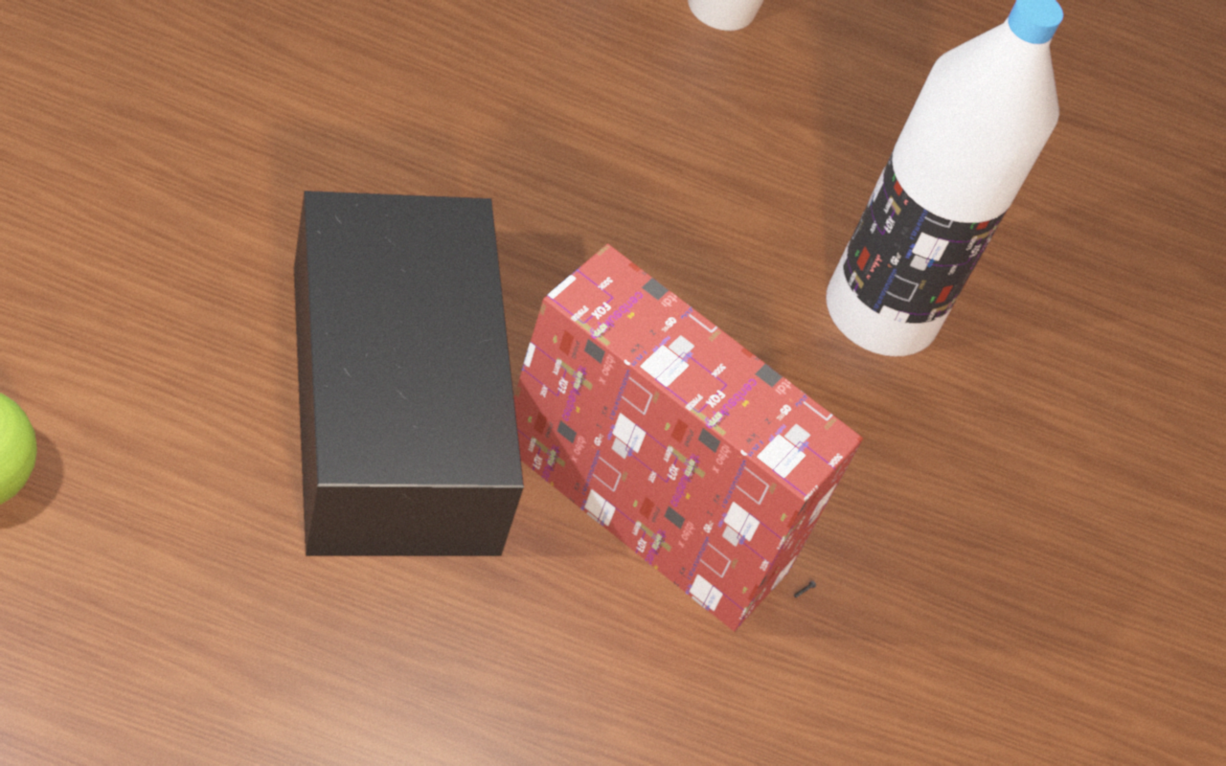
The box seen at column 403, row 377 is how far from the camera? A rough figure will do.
roughly 1.3 metres
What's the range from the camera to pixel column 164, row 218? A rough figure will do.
roughly 1.4 metres
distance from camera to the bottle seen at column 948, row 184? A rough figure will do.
roughly 1.3 metres
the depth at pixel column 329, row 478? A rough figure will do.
roughly 1.2 metres
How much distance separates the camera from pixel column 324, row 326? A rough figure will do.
roughly 1.3 metres
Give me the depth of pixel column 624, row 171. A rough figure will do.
roughly 1.5 metres
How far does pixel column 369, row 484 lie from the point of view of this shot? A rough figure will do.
roughly 1.2 metres
